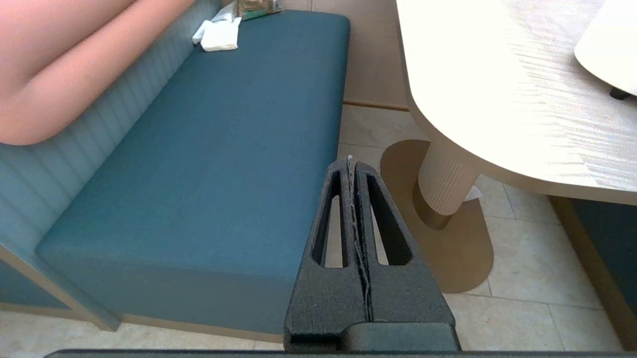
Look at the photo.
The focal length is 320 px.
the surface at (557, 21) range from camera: 63.2 cm
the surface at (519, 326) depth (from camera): 88.7 cm
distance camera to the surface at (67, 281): 60.9 cm
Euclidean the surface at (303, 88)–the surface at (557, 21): 55.1 cm
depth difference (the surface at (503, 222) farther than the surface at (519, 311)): 20.6 cm
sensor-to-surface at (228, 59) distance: 92.0 cm
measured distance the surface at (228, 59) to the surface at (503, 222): 104.3 cm
